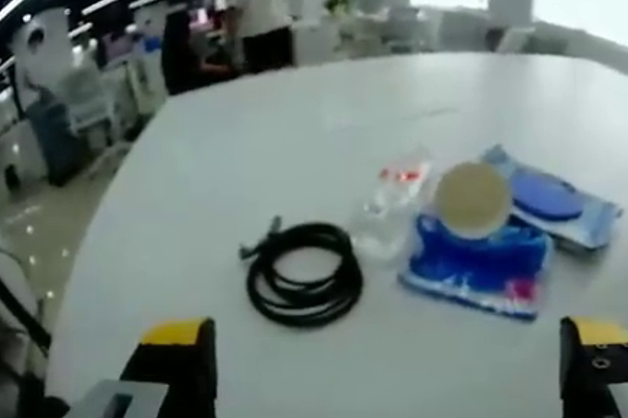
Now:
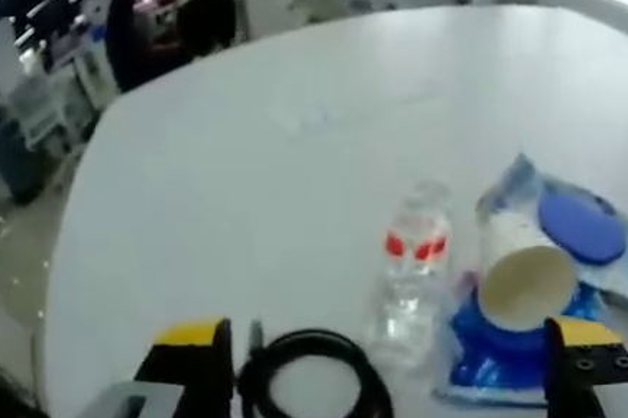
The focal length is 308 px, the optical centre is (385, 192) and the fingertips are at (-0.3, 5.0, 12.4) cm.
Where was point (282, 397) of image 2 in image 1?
[282, 270]
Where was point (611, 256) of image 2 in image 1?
[566, 216]
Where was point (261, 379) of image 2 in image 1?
[269, 257]
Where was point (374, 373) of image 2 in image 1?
[354, 260]
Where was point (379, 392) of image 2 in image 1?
[355, 271]
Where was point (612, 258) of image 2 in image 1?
[568, 217]
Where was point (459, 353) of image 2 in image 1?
[422, 250]
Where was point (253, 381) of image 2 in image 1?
[263, 258]
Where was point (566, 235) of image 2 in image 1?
[529, 199]
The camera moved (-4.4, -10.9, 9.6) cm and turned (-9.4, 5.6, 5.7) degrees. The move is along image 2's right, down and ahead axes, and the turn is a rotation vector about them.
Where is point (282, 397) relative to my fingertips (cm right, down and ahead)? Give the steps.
Match in image 1: (282, 270)
Lens distortion: too large to triangulate
Estimated depth ≈ 18.2 cm
Right of the camera ≈ -7.6 cm
Down from the camera ≈ 15.2 cm
Offset = (right, down, depth) − fingertips = (-7.6, 15.2, 18.2) − (-0.3, 5.0, 12.4) = (-7.3, 10.2, 5.8) cm
Between the fingers? no
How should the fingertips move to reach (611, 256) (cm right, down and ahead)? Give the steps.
Match in image 1: (566, 216)
Lens distortion: too large to triangulate
Estimated depth ≈ 23.7 cm
Right of the camera ≈ 22.2 cm
Down from the camera ≈ 6.3 cm
Offset = (right, down, depth) − fingertips = (22.2, 6.3, 23.7) − (-0.3, 5.0, 12.4) = (22.5, 1.3, 11.3) cm
Between the fingers? no
